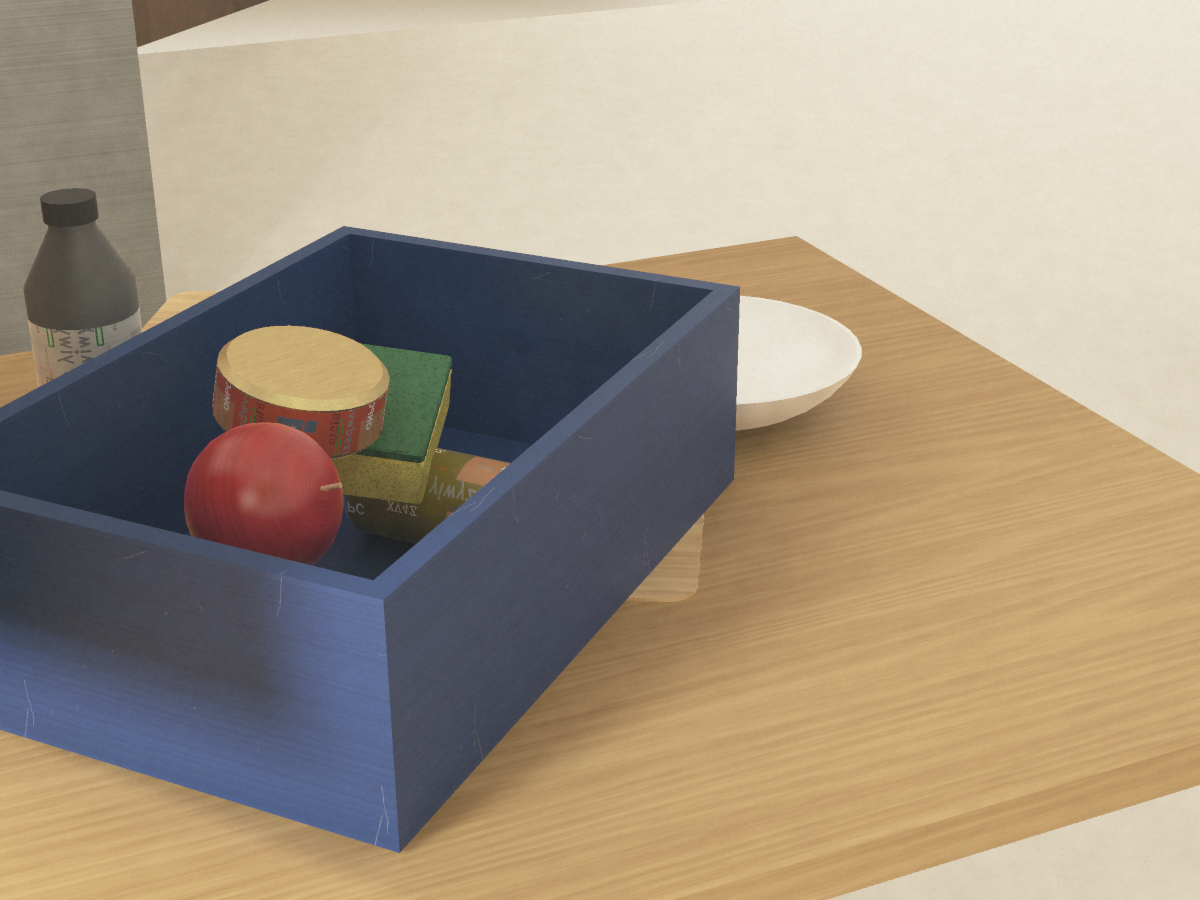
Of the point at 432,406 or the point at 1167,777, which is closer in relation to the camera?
the point at 1167,777

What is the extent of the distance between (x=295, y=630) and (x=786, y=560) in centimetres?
33.5

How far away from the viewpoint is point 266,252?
3709mm

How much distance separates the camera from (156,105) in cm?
481.3

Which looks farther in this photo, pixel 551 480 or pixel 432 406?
pixel 432 406

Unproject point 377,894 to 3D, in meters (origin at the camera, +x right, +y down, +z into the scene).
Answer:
(-0.089, 0.177, 0.707)

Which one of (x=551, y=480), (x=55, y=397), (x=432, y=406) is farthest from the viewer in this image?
(x=432, y=406)

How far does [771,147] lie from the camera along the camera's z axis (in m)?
4.42

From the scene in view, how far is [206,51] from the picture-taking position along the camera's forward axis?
5.40m

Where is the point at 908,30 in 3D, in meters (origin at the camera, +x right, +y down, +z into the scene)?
(0.981, -1.334, 5.631)

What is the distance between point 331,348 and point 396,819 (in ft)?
0.90

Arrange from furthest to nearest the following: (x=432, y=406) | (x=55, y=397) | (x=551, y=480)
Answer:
(x=432, y=406) → (x=55, y=397) → (x=551, y=480)

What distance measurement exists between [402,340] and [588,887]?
0.46 meters

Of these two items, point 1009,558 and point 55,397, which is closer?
point 55,397

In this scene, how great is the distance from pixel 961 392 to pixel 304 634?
587mm

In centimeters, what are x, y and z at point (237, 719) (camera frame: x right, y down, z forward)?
(-15.1, 11.2, 73.7)

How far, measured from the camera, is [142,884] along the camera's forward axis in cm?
71.3

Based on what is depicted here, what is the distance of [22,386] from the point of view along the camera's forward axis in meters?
1.17

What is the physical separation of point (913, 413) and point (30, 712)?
581 millimetres

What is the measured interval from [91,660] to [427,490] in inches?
8.63

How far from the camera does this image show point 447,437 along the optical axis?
1.08 meters

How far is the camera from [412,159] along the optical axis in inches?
170.54

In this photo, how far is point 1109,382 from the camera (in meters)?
3.07
